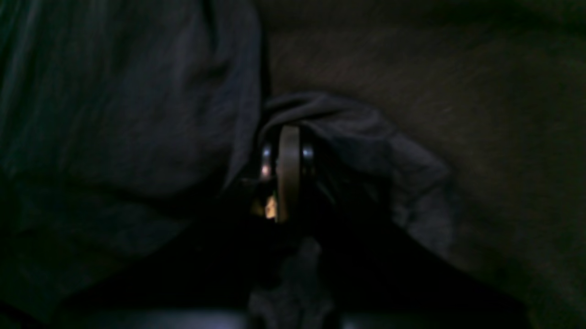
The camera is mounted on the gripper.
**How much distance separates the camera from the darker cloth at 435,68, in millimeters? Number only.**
109

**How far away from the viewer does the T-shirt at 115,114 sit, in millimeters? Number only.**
120

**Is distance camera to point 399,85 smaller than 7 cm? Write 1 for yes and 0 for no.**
0

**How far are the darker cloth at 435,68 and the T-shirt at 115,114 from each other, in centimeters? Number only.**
14.9

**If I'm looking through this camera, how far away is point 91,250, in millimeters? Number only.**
130

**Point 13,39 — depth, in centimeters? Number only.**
12.4

